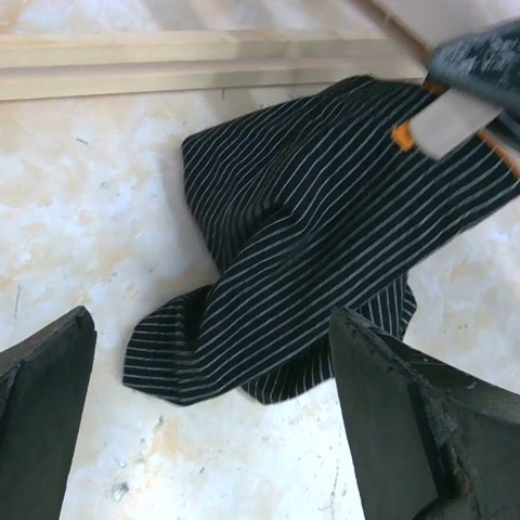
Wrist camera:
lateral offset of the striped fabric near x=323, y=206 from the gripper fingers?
right 0.051 m
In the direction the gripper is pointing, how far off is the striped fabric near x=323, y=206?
about 0.075 m
